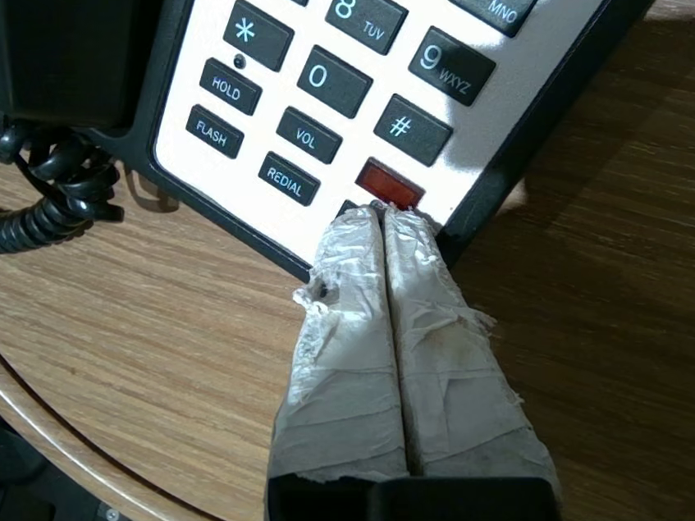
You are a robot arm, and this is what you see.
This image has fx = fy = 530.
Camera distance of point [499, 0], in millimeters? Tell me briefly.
From the lens, point [499, 0] is about 93 millimeters away.
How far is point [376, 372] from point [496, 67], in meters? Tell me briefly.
A string stretched from point [376, 372] to point [496, 67] would measure 0.060 meters.
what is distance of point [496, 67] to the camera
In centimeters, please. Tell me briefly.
Relative to the camera, point [496, 67] sits at a depth of 9.8 centimeters.
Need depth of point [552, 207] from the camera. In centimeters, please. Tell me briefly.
The camera sees point [552, 207] at a depth of 13.9 centimeters.
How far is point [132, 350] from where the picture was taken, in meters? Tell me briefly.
From the viewpoint of this photo, point [132, 350] is 0.196 meters away.
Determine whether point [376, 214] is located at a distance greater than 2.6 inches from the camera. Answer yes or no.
Yes
